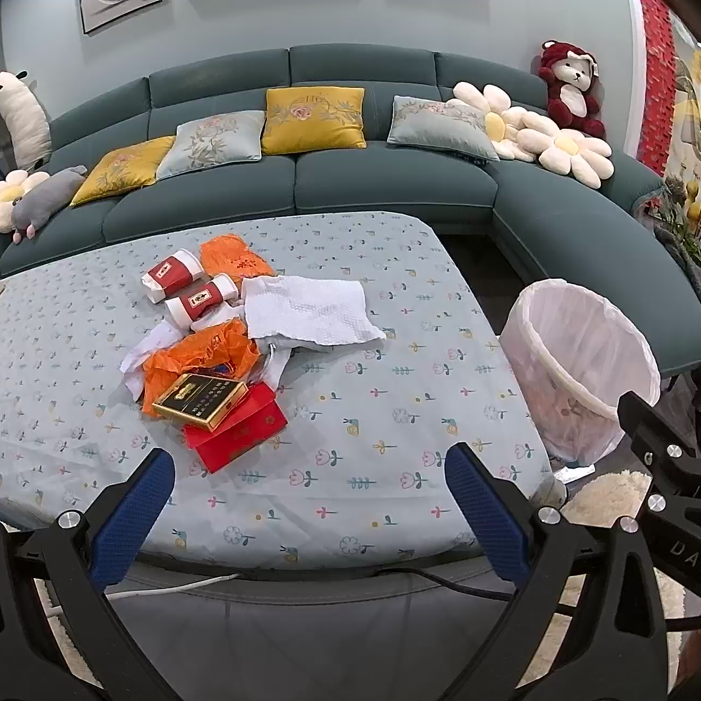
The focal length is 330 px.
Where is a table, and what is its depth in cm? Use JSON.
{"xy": [360, 421], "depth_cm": 31.4}
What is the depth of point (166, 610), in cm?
19.5
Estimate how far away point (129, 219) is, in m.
0.977
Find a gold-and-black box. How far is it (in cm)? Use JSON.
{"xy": [201, 400], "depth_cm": 29.3}
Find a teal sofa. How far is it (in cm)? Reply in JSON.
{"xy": [306, 178], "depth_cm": 97.1}
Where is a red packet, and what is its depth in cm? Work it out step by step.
Pixel: (241, 432)
Edge pixels: (196, 451), (277, 404)
Size in the image = √((277 − 196)² + (451 − 404)²) = 94 px
Real size ≈ 8.6 cm
Distance from the camera = focal length × real size / size in the image = 330 × 8.6 / 94 = 30.2 cm
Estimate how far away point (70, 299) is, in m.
0.523
